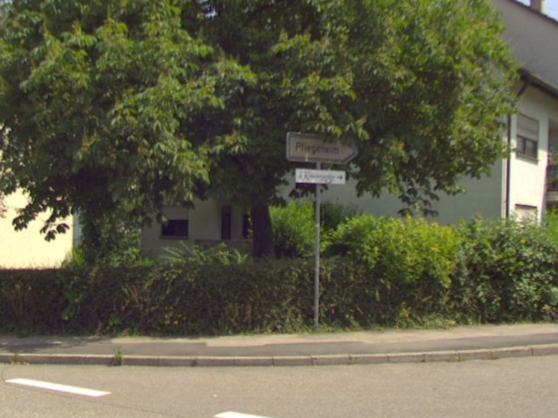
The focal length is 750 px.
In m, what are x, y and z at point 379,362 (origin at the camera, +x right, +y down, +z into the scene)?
(1.27, 1.94, 10.01)

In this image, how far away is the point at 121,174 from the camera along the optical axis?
11505 millimetres

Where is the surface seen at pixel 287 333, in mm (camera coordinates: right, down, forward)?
(92, 1873, 11693)

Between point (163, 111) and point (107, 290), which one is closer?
point (163, 111)

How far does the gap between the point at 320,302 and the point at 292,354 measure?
6.74 feet

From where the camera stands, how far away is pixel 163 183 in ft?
41.3

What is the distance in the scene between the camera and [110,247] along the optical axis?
25.9 m

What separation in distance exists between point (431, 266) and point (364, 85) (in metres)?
3.27

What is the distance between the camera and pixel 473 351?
10.6 m

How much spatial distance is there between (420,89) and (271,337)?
460cm

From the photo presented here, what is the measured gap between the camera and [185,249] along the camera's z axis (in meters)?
28.8

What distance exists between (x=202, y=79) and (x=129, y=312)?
3895 millimetres

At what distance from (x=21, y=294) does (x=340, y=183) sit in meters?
5.51

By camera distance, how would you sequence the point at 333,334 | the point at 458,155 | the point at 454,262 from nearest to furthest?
1. the point at 333,334
2. the point at 454,262
3. the point at 458,155

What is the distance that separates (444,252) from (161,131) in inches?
199

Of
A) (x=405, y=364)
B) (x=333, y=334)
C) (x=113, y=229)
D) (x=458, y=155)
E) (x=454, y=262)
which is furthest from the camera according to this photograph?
(x=113, y=229)

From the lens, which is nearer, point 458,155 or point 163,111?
point 163,111

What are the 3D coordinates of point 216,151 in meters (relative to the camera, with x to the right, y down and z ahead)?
(-1.10, -0.96, 12.77)

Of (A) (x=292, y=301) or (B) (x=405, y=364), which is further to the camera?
(A) (x=292, y=301)

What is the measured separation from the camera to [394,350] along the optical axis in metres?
10.4

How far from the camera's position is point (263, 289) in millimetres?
11788

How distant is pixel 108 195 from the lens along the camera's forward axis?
41.7 ft

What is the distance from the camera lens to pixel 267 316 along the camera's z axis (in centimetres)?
1174
